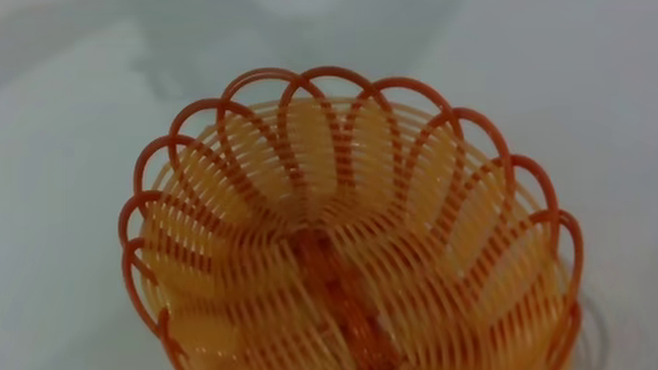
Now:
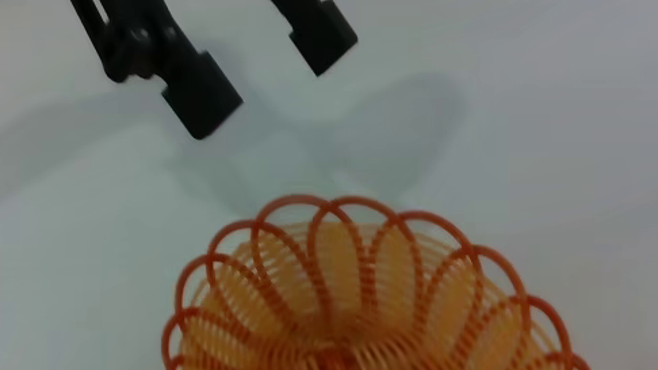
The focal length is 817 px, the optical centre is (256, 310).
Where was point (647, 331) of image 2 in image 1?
[641, 200]
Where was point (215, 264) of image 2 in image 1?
[179, 147]
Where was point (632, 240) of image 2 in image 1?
[625, 110]
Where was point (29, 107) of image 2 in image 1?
out of view
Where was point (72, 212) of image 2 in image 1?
[39, 119]
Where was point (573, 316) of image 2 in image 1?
[563, 191]
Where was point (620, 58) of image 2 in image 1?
out of view
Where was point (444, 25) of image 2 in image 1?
out of view
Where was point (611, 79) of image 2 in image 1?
out of view
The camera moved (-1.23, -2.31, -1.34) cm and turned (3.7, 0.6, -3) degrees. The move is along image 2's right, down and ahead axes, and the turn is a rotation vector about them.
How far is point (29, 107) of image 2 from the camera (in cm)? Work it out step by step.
Match in image 1: out of view, so can't triangulate
Depth: about 51.4 cm
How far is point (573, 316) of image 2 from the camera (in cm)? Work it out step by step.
Match in image 1: (563, 191)
Lens distortion: small
Without the rotation = (563, 191) rotated by (-3.7, -0.6, 3) degrees = (556, 261)
Parallax in y = 261 - 316 = -55 px
Pixels from centre = 261 - 310 = -49 px
Depth = (focal length * move down - pixels from centre * move ahead) / parallax = (817 * (-2.31) - (-49) * (-1.34)) / (-55) = (-1887.27 - 65.66) / (-55) = -1952.93 / (-55) = 35.5 cm
